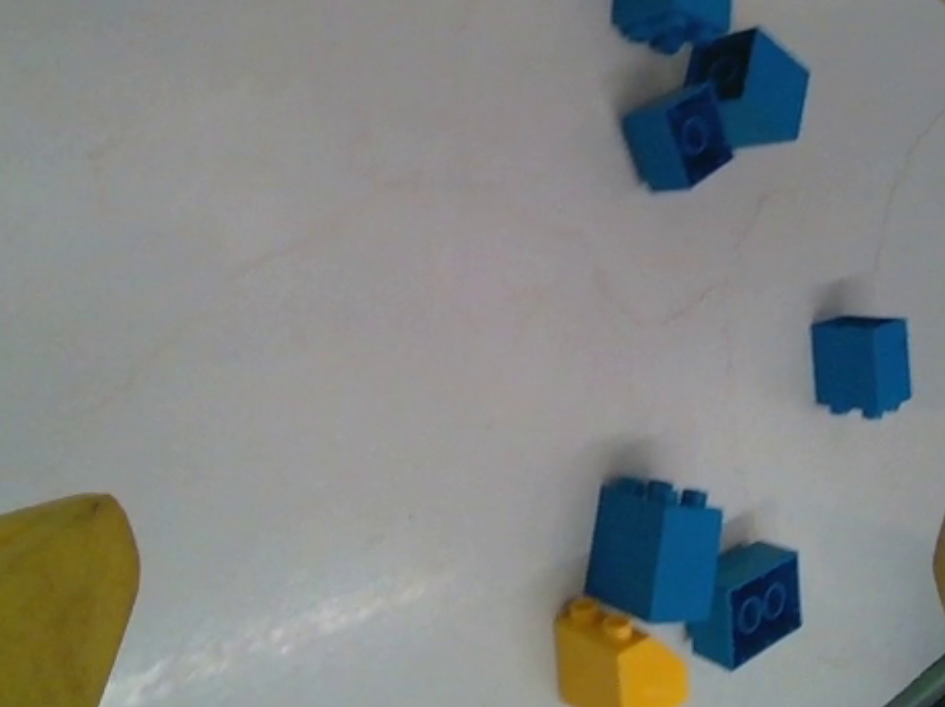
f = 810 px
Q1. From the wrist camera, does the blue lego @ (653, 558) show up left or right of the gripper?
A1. Right for the blue lego @ (653, 558).

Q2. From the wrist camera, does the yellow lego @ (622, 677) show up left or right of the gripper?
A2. Right for the yellow lego @ (622, 677).

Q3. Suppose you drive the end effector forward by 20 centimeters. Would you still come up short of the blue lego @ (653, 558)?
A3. nope

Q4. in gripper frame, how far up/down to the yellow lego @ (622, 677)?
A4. It's 16.4 centimeters down in the gripper's frame.

